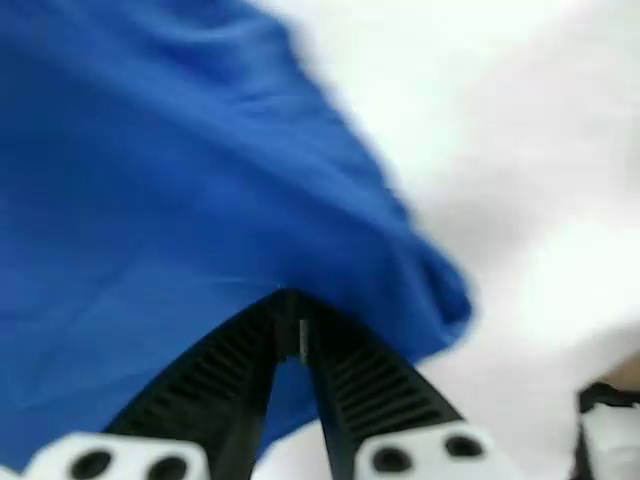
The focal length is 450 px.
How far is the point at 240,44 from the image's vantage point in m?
0.110

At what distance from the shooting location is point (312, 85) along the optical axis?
0.116m

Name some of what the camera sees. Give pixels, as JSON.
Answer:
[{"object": "blue shirt", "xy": [181, 200]}]

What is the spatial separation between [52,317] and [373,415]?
0.119 meters

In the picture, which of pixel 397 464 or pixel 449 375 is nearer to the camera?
pixel 397 464

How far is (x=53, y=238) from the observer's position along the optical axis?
5.46 inches

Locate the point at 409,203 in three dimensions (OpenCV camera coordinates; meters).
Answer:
(0.027, -0.011, 0.133)

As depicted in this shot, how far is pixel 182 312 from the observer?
152mm

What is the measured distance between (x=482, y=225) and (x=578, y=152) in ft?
0.104

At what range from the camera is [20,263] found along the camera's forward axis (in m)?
0.141

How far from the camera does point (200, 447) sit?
7.7 centimetres

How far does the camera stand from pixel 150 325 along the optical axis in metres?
0.154

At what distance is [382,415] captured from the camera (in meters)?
0.085

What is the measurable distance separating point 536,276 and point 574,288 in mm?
14

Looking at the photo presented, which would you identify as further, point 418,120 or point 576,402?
point 576,402

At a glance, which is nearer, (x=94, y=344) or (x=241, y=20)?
(x=241, y=20)

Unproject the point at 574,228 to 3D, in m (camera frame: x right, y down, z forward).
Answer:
(0.077, -0.003, 0.137)

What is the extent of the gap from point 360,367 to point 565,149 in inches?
3.26
